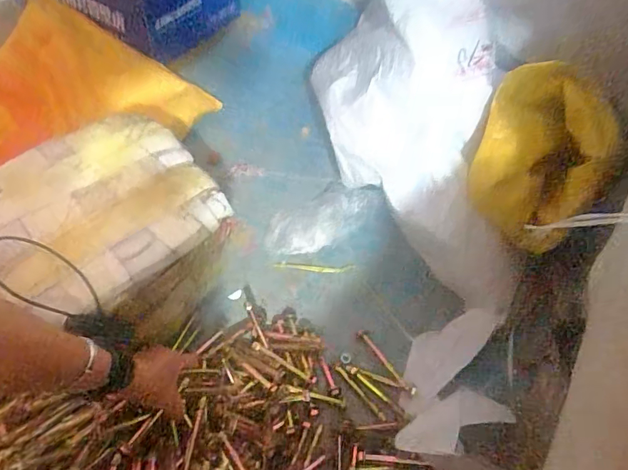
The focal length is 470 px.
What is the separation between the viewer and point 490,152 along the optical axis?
706 millimetres

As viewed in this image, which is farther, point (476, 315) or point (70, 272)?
point (476, 315)

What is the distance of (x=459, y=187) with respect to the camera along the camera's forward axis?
71.9 centimetres

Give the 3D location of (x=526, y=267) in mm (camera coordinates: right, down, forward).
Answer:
(336, 52, 740)

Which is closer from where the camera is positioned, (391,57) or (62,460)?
(62,460)

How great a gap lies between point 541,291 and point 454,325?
14.9 centimetres

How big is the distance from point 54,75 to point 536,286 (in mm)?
1011

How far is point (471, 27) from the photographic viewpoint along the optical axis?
69.4 centimetres

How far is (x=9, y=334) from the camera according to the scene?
441 millimetres

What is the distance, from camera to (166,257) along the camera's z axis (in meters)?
0.590

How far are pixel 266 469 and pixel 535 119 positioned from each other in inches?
24.80

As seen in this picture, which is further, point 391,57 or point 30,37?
point 30,37

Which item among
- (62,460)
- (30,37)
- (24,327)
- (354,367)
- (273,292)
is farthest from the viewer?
(30,37)

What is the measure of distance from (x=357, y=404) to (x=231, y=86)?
2.690 ft

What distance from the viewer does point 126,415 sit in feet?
1.838

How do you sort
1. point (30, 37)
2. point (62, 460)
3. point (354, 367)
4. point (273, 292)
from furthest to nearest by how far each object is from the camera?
1. point (30, 37)
2. point (273, 292)
3. point (354, 367)
4. point (62, 460)

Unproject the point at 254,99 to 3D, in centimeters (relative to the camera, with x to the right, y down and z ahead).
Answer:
(-14.7, -33.3, 115.5)

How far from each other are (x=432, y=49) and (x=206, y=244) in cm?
43.7

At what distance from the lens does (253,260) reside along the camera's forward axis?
0.793m

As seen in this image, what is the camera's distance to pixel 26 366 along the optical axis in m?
0.458

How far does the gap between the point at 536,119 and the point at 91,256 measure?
2.167ft

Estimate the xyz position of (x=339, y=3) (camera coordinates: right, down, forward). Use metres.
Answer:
(0.053, -0.480, 0.973)

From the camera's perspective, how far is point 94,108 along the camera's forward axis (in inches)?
39.06
